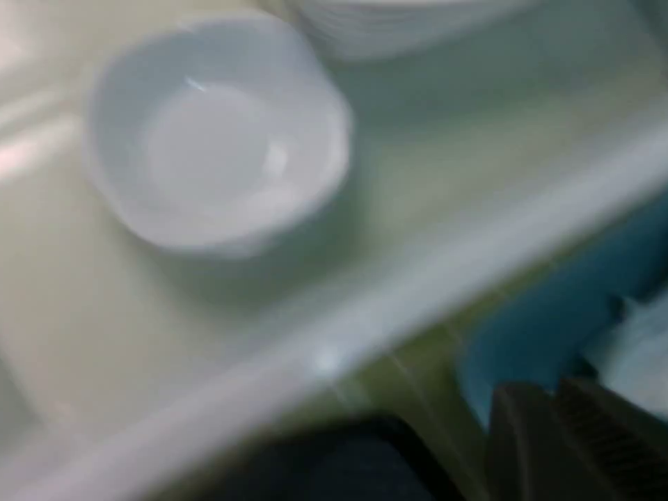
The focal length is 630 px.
[request] Can you estimate how far point column 439, row 187 is from point column 426, row 129?
A) 3.7 cm
B) 30.8 cm
C) 7.5 cm
D) 15.2 cm
[reply] A
[request] Range to point column 439, row 187?
A) 19.7 cm
B) 10.2 cm
C) 38.4 cm
[reply] C
[request] What's the camera depth reading for point column 544, row 58?
A) 41.2 cm
B) 62.1 cm
[reply] A
